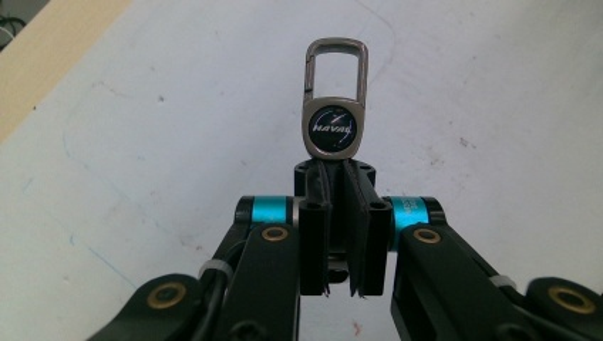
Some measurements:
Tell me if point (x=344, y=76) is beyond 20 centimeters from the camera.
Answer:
Yes.
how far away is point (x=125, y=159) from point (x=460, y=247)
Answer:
28.7 centimeters.
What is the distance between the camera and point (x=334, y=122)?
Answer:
12.4 centimeters.
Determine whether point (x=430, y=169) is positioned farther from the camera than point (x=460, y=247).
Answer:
Yes.
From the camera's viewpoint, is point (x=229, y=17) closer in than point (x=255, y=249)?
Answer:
No.
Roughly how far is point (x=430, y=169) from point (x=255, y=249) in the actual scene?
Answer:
23.8 centimeters.
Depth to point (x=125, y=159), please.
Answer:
27.8 centimeters.
